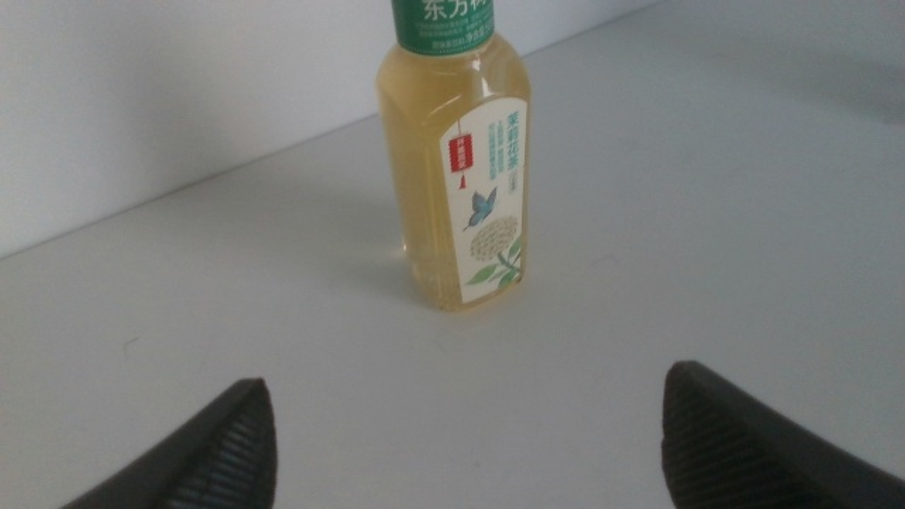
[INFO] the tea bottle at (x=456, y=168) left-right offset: 0.2 cm to the left
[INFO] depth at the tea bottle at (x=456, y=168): 28.2 cm
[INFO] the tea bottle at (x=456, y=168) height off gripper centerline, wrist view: 0.7 cm up
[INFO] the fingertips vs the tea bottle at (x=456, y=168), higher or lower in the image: lower
